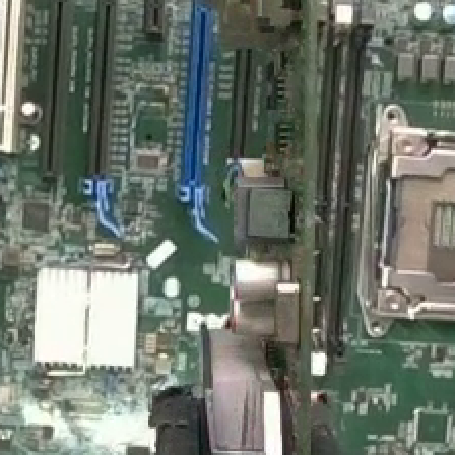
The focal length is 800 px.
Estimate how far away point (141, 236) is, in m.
0.353
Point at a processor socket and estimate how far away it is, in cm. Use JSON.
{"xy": [447, 210], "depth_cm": 35.5}
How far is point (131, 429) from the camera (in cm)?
35.5
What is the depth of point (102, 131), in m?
0.347
